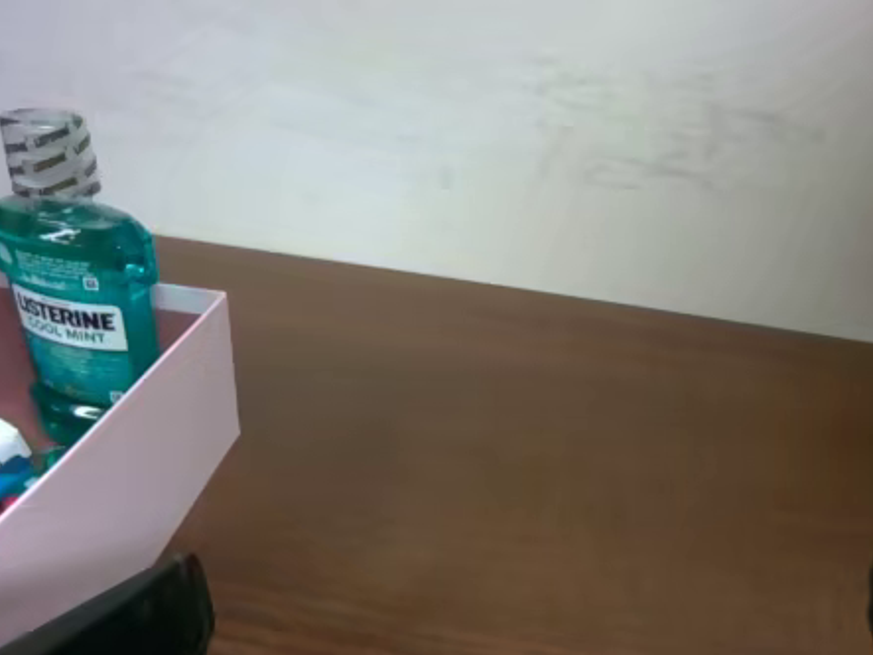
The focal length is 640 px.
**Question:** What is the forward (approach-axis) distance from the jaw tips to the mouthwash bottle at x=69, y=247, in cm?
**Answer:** 20 cm.

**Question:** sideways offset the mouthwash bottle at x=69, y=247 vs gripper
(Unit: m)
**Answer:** Left by 0.20 m.

